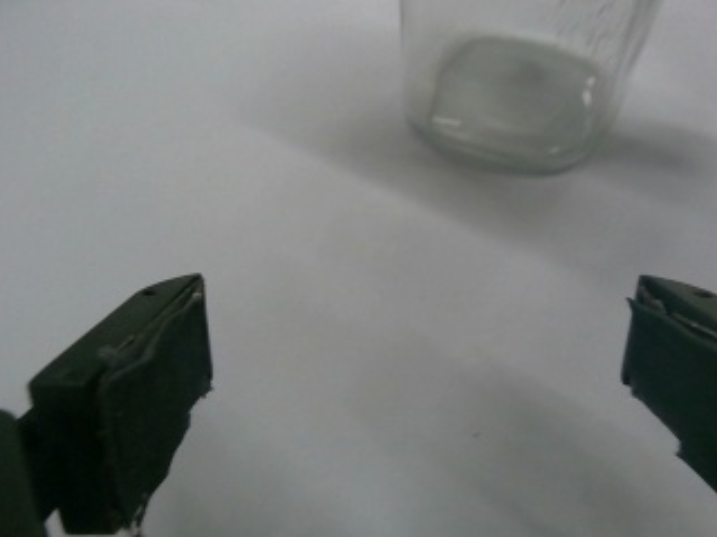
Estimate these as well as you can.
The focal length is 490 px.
Question: The surface at x=567, y=401 vs the jar seen at x=520, y=77, which is nearer the lens?
(A) the jar seen at x=520, y=77
(B) the surface at x=567, y=401
Answer: B

Question: Estimate how far the jar seen at x=520, y=77 lies from the surface at x=92, y=247 in the physical scene.
(A) 18cm
(B) 13cm
Answer: A

Question: quick check: the surface at x=90, y=63 or the surface at x=52, y=305 closer to cam?
(A) the surface at x=90, y=63
(B) the surface at x=52, y=305
Answer: B

Question: Could you estimate how far the surface at x=527, y=372 is from the camera?
(A) 13cm
(B) 23cm
Answer: A

Question: The surface at x=92, y=247 — depth?
(A) 17cm
(B) 33cm
Answer: A

Question: Between the surface at x=361, y=124 and the surface at x=550, y=193, which is further from where the shot was taken?
(A) the surface at x=361, y=124
(B) the surface at x=550, y=193
Answer: A

